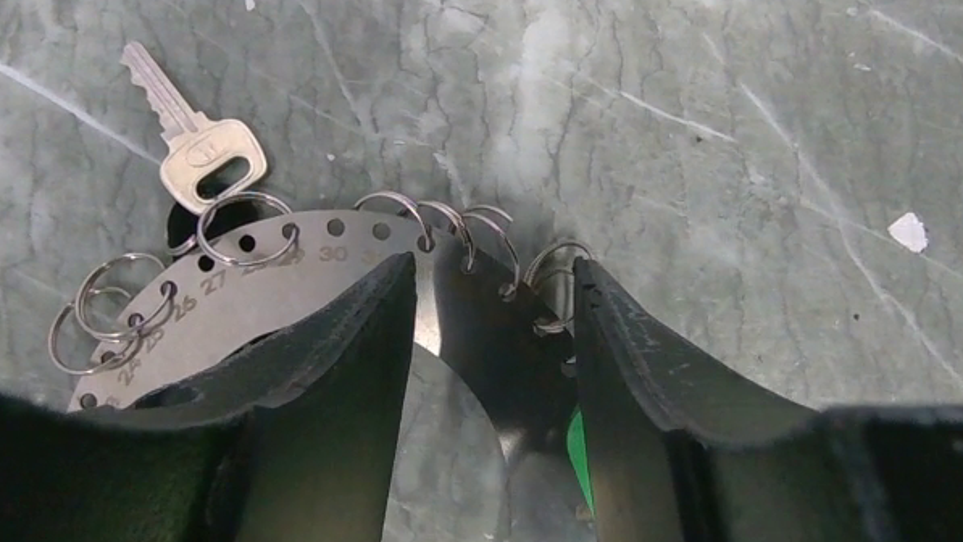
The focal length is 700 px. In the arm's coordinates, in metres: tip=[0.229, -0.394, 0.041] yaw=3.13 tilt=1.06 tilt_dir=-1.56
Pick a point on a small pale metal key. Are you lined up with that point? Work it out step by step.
Small pale metal key: pixel (207, 144)
Going straight down, the gripper lands at: (499, 277)
Offset right in the picture ≈ -0.077 m
Offset up in the picture ≈ 0.033 m
Picture right, in the arm's axes = (cos(yaw), sin(yaw)) = (cos(3.13), sin(3.13)) = (-1.000, 0.012)
Picture up, in the arm's axes = (-sin(yaw), cos(yaw)) = (-0.012, -1.000)
Move = offset right × picture right + offset up × picture up = -0.077 × (-1.000, 0.012) + 0.033 × (-0.012, -1.000) = (0.077, -0.034) m
Target = tip + move = (0.229, -0.394) + (0.077, -0.034) = (0.306, -0.428) m
Length of the move = √(0.077² + (-0.034)²) = 0.084 m
Lined up (within 0.02 m)? 0.084 ≥ 0.02, so no
